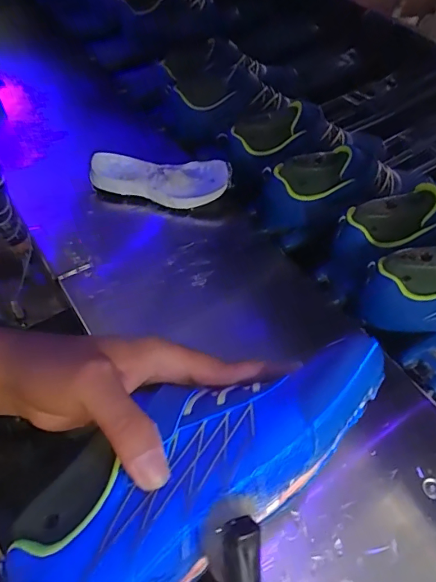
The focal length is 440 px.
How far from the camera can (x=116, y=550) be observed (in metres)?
0.20

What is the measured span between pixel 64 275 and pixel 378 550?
40.5cm

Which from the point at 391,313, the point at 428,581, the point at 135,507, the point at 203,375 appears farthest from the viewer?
the point at 391,313

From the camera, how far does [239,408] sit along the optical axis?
235 mm

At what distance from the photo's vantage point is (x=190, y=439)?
0.759 feet

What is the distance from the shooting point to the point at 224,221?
1.928ft

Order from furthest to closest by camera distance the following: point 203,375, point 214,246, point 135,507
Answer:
point 214,246
point 203,375
point 135,507

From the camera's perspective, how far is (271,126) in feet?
1.96

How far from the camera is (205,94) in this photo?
0.65m

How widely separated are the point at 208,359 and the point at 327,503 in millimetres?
192

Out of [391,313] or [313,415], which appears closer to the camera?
[313,415]

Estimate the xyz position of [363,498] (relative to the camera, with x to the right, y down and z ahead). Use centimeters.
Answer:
(12.1, 17.3, 36.5)

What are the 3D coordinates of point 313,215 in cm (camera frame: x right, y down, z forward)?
(12.4, -9.9, 56.9)

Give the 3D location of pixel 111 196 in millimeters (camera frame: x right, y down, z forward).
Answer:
(-142, -126, 583)

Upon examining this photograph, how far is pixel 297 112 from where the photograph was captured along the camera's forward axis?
23.00 inches

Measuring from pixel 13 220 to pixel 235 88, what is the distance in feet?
1.21

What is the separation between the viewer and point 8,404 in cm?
27.0

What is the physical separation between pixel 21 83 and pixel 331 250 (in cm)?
61.4

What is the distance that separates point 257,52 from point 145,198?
602 millimetres

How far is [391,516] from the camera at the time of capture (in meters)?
0.36

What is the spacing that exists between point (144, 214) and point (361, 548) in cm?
43.5

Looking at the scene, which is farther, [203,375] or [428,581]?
[428,581]

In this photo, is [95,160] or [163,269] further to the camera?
[95,160]
